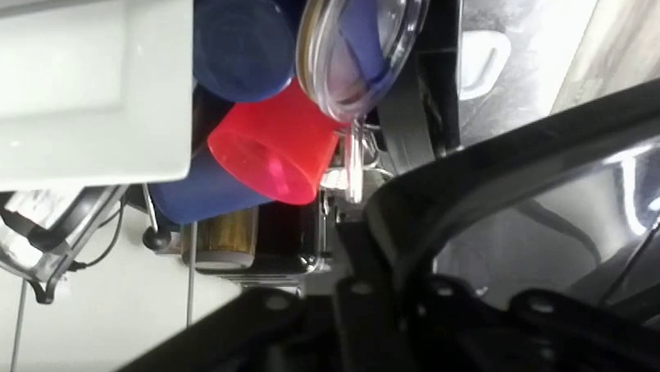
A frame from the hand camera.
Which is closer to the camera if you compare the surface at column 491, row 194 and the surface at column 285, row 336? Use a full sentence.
Looking at the surface at column 491, row 194 and the surface at column 285, row 336, the camera sits closer to the surface at column 285, row 336.
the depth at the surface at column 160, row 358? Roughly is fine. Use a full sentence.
The surface at column 160, row 358 has a depth from the camera of 4 in.
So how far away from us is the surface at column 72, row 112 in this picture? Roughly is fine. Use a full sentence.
In camera coordinates, the surface at column 72, row 112 has a depth of 11 in.
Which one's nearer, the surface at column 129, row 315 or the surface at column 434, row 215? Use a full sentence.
Between the surface at column 129, row 315 and the surface at column 434, row 215, the one closer to the camera is the surface at column 434, row 215.
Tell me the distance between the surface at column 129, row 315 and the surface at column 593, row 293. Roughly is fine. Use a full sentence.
In the real scene, the surface at column 129, row 315 and the surface at column 593, row 293 are separated by 33 in, point to point.
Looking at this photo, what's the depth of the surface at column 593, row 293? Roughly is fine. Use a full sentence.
The z-distance from the camera to the surface at column 593, row 293 is 8 in.
